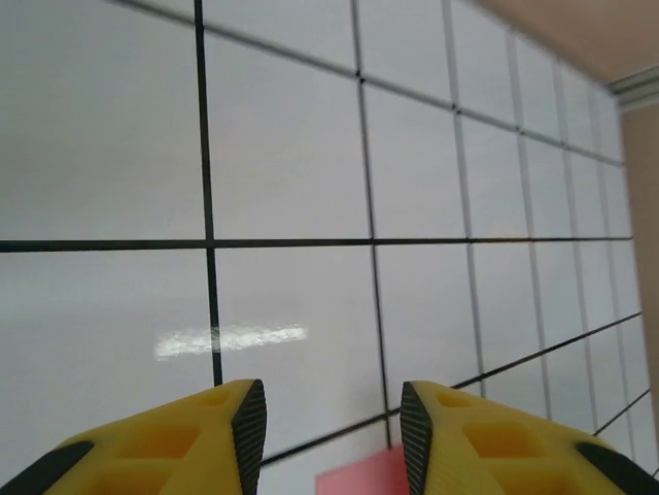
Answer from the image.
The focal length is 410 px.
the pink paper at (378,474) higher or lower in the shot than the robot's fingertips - Lower
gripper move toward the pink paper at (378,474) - Right: 0.03 meters / down: 0.14 meters / forward: 0.08 meters
